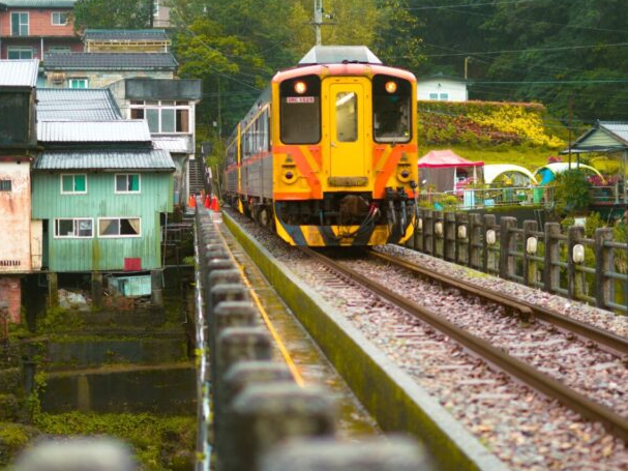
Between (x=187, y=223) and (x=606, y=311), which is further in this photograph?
(x=187, y=223)

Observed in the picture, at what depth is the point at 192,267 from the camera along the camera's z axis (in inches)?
1187

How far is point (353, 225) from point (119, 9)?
43734 millimetres

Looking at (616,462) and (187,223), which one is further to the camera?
(187,223)

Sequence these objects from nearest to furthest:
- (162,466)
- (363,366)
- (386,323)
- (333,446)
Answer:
1. (333,446)
2. (363,366)
3. (386,323)
4. (162,466)

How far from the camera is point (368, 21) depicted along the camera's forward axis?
53.2 metres

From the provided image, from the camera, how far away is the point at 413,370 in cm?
752

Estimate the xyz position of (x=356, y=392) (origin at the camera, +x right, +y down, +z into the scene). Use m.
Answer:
(0.28, 1.04, 7.24)

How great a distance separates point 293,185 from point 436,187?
2881cm

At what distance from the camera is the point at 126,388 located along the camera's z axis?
26.3m

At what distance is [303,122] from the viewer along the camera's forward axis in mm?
16110

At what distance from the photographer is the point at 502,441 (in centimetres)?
554

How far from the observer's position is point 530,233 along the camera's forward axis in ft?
49.0

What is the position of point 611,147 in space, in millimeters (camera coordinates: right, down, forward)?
(9254, -2732, 33817)

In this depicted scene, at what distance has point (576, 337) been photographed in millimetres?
9245

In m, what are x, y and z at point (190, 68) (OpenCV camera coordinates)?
(-5.40, -7.30, 47.73)

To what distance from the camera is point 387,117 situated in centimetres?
1631

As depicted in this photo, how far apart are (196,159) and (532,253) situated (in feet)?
105

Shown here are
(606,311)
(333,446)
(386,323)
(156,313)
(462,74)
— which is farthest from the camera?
(462,74)

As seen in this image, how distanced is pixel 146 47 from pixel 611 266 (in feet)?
138

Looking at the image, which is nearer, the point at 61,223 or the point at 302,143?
the point at 302,143

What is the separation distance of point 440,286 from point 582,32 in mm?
45249

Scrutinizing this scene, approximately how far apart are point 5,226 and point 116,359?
4.92 meters
